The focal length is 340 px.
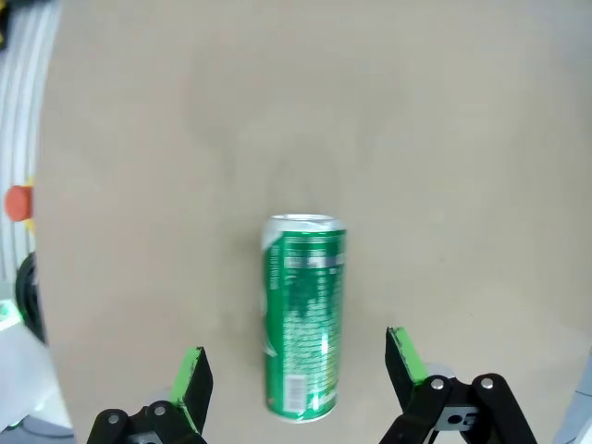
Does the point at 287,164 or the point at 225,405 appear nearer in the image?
the point at 287,164

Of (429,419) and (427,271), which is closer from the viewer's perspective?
(429,419)

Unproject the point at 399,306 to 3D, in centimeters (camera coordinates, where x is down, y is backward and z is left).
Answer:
(6.1, -24.9, -8.2)

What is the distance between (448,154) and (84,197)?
0.931 feet

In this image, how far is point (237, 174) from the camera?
0.23 m

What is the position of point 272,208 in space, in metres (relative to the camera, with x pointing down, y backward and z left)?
(-0.014, -0.234, 0.015)

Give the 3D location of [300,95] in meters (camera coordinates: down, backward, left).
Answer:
(-0.094, -0.225, -0.004)

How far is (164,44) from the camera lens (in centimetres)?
21.4

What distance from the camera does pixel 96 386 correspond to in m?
0.25

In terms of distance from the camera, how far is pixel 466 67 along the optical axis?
226 millimetres

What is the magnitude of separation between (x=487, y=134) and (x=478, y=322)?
0.16 m

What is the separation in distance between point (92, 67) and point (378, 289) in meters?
0.29

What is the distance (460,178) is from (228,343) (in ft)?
0.73

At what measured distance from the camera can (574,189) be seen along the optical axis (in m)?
0.25

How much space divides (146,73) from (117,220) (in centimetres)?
11.3

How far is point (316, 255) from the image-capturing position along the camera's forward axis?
0.19m

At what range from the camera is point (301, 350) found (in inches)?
7.72

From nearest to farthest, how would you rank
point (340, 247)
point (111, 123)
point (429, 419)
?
point (429, 419) → point (340, 247) → point (111, 123)

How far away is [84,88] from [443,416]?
30.6 centimetres

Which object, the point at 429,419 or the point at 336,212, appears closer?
the point at 429,419

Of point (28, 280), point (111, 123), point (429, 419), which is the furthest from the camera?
point (28, 280)

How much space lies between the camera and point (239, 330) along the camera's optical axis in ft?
0.80

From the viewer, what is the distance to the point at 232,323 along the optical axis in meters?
0.24
